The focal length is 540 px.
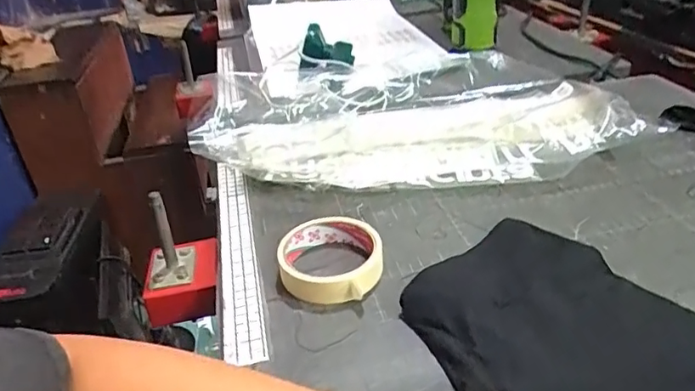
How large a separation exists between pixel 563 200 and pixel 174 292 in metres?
0.39

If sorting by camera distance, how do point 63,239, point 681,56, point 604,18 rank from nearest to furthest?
point 681,56
point 604,18
point 63,239

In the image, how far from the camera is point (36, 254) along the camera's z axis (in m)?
1.30

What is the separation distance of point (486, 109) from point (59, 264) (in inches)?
43.95

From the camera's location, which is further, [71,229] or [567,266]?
[71,229]

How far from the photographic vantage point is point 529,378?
0.36 metres

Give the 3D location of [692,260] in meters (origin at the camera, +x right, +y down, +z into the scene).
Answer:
(0.287, 0.054, 0.450)

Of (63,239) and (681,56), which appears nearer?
(681,56)

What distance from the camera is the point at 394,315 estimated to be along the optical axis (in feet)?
1.39

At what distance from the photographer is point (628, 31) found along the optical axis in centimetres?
96.9

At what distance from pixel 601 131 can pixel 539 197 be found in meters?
0.12

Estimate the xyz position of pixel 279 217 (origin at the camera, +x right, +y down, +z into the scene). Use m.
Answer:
(-0.072, 0.023, 0.566)

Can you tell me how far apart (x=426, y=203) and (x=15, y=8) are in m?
2.08

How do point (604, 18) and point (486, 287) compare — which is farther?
point (604, 18)

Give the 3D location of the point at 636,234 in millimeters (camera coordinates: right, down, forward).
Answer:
(264, 35, 493)

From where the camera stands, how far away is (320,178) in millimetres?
601

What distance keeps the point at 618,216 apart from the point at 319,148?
0.32m

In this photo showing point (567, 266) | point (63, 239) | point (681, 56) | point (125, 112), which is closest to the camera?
point (567, 266)

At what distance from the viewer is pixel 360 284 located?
0.44 metres

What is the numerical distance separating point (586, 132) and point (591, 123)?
0.01 meters

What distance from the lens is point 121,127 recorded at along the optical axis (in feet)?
7.60

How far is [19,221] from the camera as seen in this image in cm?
138.9

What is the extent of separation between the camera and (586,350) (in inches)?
14.87
